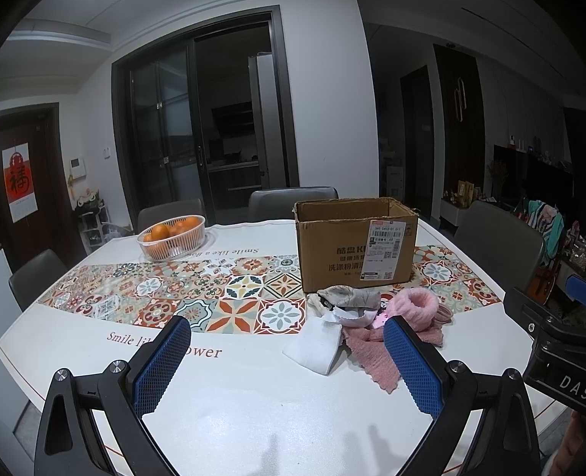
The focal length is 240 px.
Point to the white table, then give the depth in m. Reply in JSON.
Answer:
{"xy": [252, 403], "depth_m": 0.243}

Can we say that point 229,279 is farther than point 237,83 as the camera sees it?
No

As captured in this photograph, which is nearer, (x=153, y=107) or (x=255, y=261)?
(x=255, y=261)

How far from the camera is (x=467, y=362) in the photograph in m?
0.244

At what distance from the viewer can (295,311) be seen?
41.3 centimetres

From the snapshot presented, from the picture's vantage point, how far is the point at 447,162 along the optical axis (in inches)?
84.60

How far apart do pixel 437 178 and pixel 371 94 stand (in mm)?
1633

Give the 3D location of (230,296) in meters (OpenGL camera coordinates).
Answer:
(-0.132, -0.123, -0.473)

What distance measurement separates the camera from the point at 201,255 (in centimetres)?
66.9

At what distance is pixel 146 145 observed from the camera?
1.645 m

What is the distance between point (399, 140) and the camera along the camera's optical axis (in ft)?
10.813

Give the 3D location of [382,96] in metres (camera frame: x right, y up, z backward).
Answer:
(1.499, 2.372, -3.205)

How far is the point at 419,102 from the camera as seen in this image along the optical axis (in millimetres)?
2494

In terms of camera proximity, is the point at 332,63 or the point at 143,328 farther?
the point at 332,63

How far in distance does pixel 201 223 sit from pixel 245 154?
3.159 m

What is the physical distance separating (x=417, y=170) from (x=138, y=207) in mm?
3552

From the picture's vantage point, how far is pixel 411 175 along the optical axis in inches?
127.02

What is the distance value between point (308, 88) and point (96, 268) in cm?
158.4

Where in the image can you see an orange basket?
(172, 236)

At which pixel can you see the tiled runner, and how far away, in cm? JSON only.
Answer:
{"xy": [183, 293], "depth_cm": 49.2}
